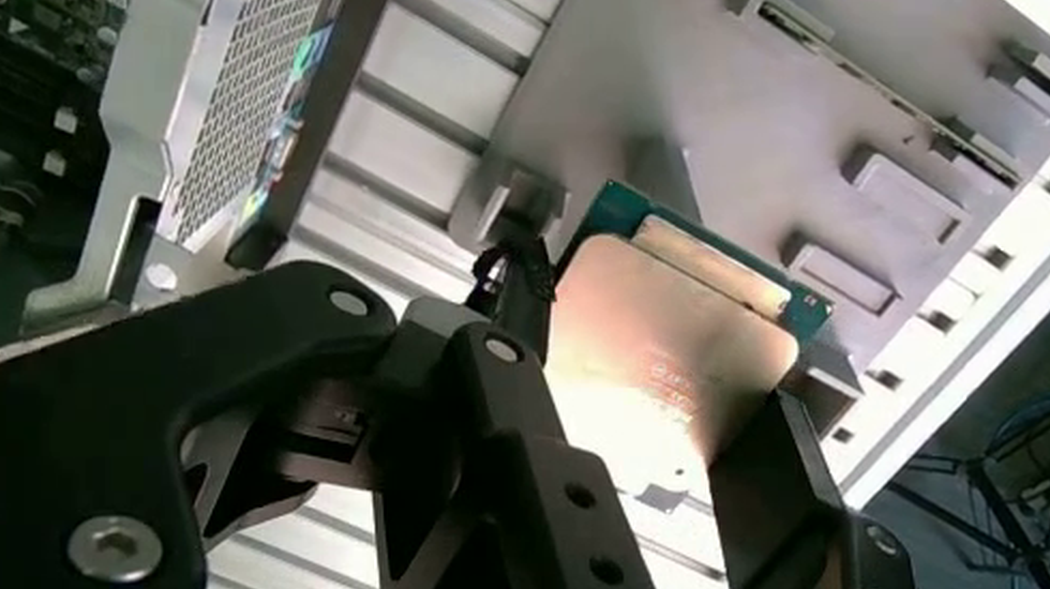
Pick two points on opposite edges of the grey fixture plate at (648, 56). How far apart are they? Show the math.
Real size ≈ 21.6 cm
Opposite edges: (557, 16), (978, 238)
Size in the image = √((978 − 557)² + (238 − 16)²) = 476 px
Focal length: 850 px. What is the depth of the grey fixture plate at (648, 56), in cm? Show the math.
Distance from the camera = focal length × real size / size in the image = 850 × 21.6 / 476 = 38.6 cm
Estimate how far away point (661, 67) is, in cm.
35.6
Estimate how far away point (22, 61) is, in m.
0.341
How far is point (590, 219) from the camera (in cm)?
13.9
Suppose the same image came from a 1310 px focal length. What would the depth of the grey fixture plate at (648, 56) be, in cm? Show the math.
Distance from the camera = focal length × real size / size in the image = 1310 × 21.6 / 476 = 59.4 cm
